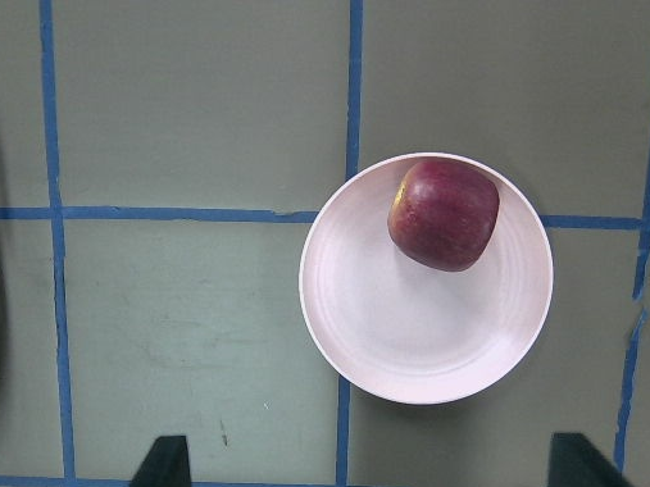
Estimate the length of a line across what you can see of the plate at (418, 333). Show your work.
True size: about 19.7 cm
Edge pixels: (299, 278), (553, 278)
Apparent size = 553 - 299 = 254 px
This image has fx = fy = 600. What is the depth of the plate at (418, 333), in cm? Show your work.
Distance = focal length * true size / apparent size = 600 * 19.7 / 254 = 46.5 cm
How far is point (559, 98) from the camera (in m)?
0.47
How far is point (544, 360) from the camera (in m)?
0.51
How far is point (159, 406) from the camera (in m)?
0.52
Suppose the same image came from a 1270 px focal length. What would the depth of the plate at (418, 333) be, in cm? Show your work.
Distance = focal length * true size / apparent size = 1270 * 19.7 / 254 = 98.5 cm
